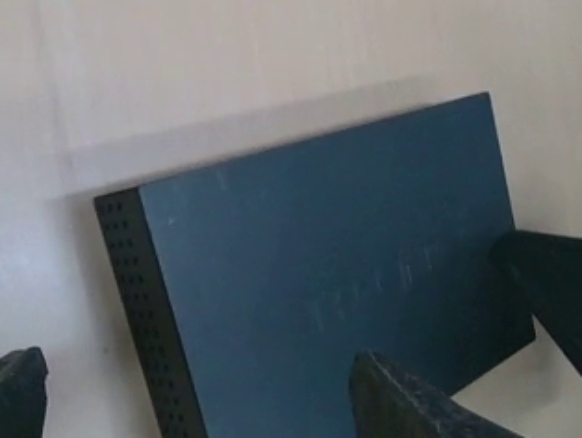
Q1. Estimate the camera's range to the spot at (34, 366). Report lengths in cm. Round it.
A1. 13 centimeters

